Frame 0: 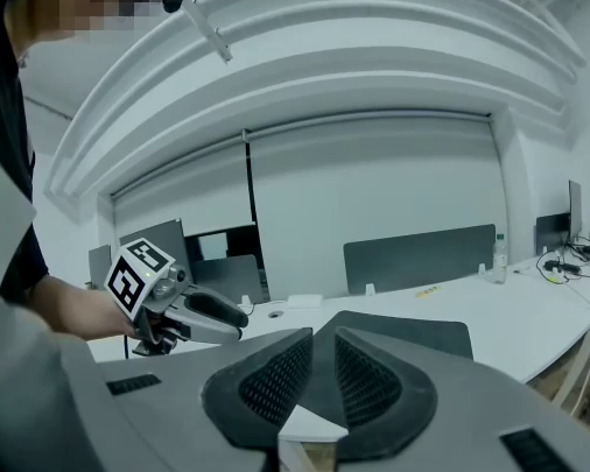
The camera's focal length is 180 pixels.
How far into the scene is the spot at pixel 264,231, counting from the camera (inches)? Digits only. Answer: 43.7
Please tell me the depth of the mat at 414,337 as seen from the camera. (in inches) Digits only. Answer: 14.6
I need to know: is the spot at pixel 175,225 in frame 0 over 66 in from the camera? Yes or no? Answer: No
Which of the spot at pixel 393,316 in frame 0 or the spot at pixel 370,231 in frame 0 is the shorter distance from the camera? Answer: spot at pixel 393,316 in frame 0
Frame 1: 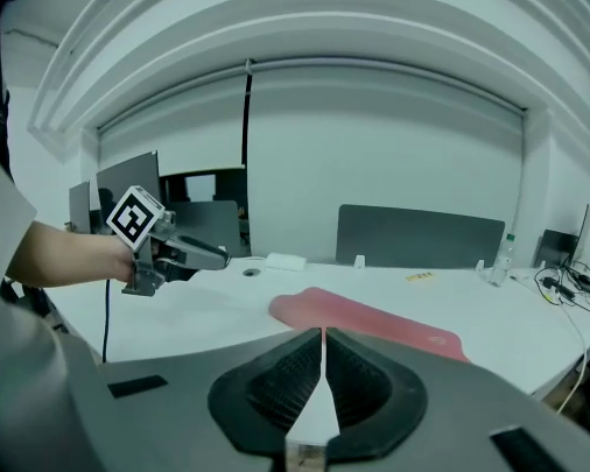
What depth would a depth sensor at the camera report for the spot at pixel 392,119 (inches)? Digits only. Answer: 28.1
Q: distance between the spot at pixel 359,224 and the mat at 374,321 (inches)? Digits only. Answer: 14.1
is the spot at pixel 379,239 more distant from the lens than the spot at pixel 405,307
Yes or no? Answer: Yes
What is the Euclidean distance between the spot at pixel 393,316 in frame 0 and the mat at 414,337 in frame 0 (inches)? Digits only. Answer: 5.4
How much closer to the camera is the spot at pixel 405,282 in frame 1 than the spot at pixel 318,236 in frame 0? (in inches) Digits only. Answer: 19.1
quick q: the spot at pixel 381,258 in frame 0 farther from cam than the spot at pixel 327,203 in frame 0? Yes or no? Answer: No
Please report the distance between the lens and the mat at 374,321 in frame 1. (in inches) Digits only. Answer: 14.9
